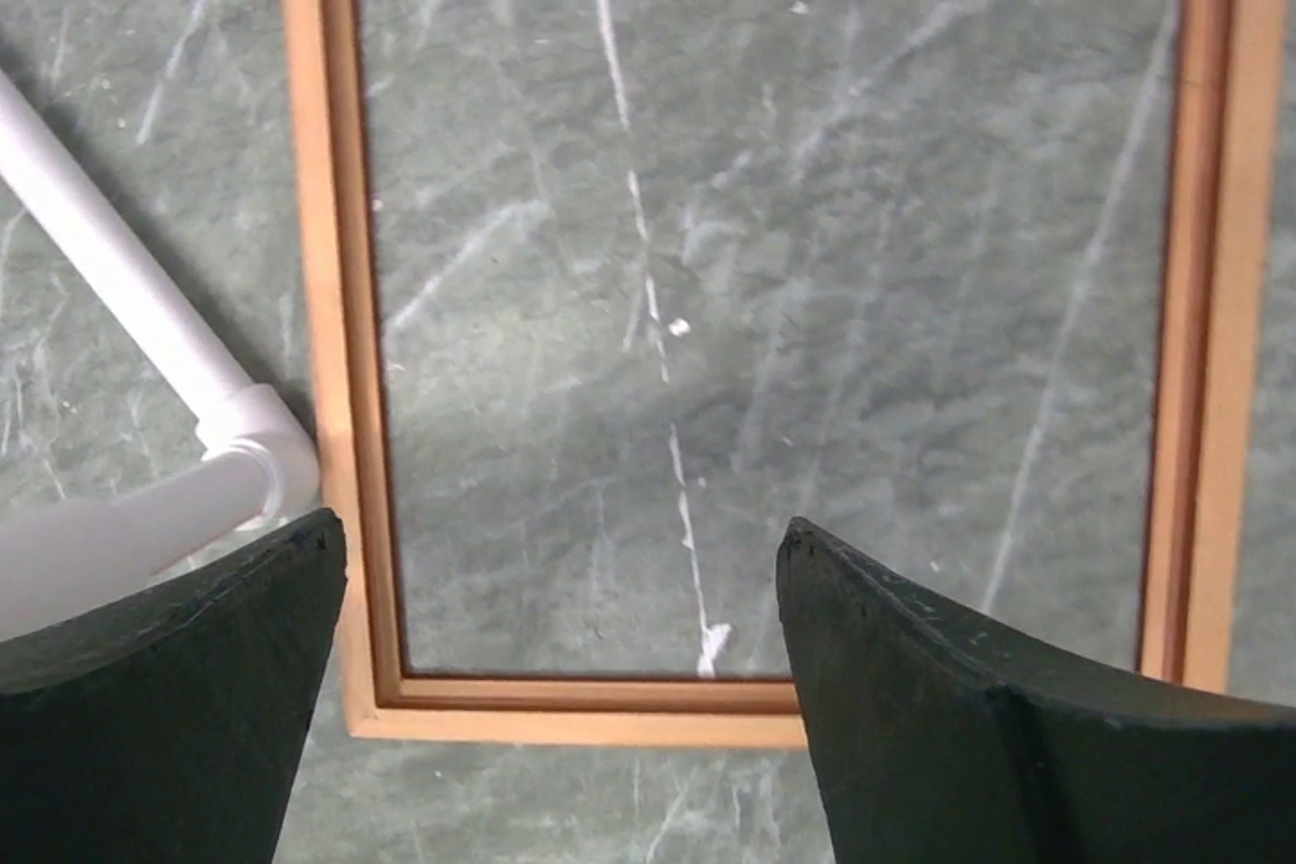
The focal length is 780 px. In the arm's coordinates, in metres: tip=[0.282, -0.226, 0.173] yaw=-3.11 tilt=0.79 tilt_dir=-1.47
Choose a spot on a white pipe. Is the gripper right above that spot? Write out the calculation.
White pipe: at (103, 236)
Going straight down, the gripper lands at: (605, 440)
Offset right in the picture ≈ -0.194 m
Offset up in the picture ≈ 0.077 m
Picture right, in the arm's axes = (cos(yaw), sin(yaw)) = (cos(-3.11), sin(-3.11)) = (-1.000, -0.032)
Picture up, in the arm's axes = (-sin(yaw), cos(yaw)) = (0.032, -1.000)
Move = offset right × picture right + offset up × picture up = -0.194 × (-1.000, -0.032) + 0.077 × (0.032, -1.000) = (0.196, -0.071) m
Target = tip + move = (0.282, -0.226) + (0.196, -0.071) = (0.478, -0.297) m
Length of the move = √(0.196² + (-0.071)²) = 0.208 m
Lined up (within 0.02 m)? 0.208 ≥ 0.02, so no
